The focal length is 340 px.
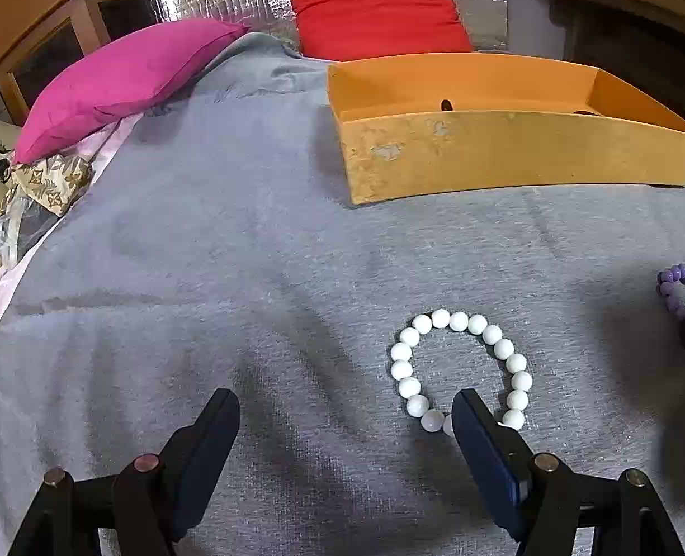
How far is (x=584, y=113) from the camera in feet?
1.028

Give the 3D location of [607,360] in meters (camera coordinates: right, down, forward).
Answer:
(0.132, 0.038, 0.130)

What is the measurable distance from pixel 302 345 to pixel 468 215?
134 mm

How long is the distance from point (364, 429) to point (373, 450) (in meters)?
0.010

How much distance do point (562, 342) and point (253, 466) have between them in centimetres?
15.8

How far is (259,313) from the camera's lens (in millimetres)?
190

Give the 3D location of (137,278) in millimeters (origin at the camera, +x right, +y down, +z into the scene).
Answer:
(-159, -3, 233)

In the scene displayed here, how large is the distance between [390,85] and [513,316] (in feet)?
1.000

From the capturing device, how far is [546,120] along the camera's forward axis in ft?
0.601

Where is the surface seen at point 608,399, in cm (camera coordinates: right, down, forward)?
(12.5, 5.4, 11.8)

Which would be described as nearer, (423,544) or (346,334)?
(423,544)

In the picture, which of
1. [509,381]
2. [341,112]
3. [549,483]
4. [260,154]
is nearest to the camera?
[549,483]

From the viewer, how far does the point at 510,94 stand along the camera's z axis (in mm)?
344

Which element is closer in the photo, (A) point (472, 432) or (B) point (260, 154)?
(A) point (472, 432)

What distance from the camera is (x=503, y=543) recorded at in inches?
3.66

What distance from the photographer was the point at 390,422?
0.136 m

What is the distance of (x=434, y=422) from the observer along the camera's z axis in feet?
0.423

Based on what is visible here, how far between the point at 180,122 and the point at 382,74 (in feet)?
1.049

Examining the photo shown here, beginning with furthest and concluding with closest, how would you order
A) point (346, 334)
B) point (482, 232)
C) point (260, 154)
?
point (260, 154) → point (482, 232) → point (346, 334)

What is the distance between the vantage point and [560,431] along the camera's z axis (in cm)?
11.6

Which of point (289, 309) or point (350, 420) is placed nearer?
point (350, 420)

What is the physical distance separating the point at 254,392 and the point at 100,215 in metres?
0.324

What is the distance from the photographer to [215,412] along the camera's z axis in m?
0.092
